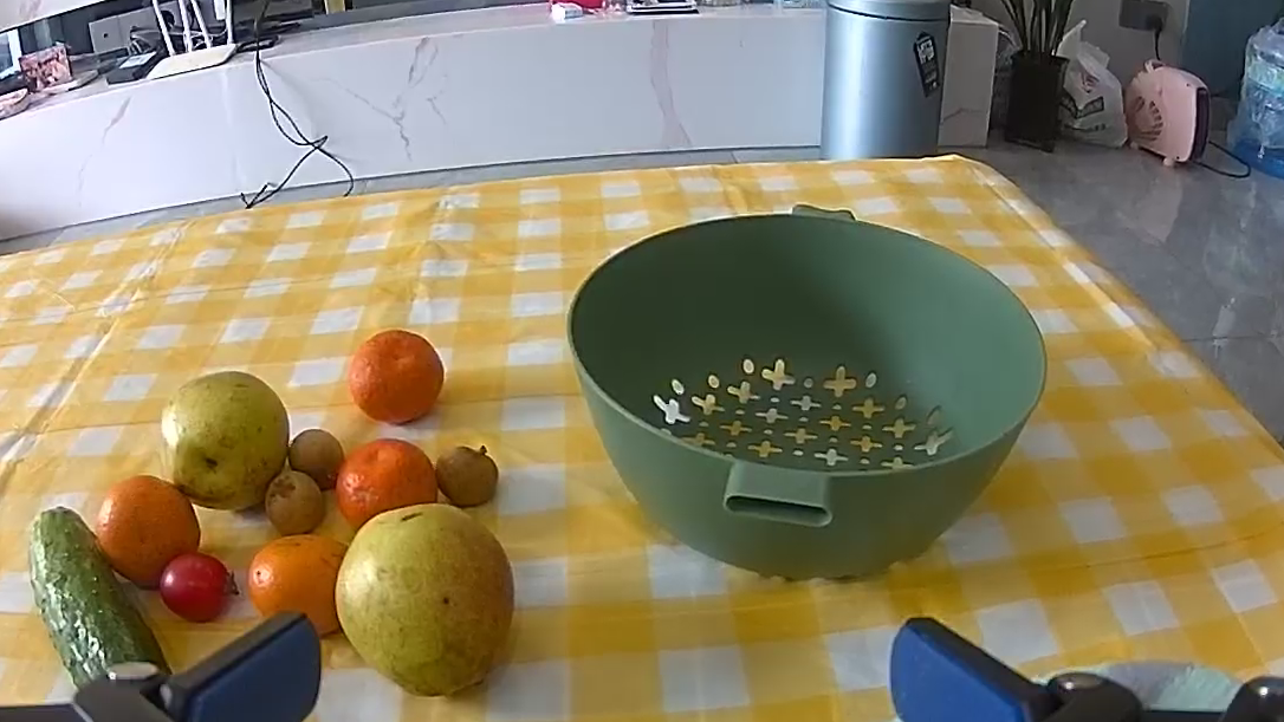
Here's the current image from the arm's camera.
### If this photo were rotated 360 degrees, which side would the orange at column 395, row 376 be on, right or left?
Left

### If held right in front of the wrist camera, which would block less of the view, the orange at column 395, row 376 or the green bowl at column 802, row 391?
The orange

### Which would leave more of the scene visible when the robot holds it up to its camera, the green bowl at column 802, row 391 or the orange at column 395, row 376?
The orange

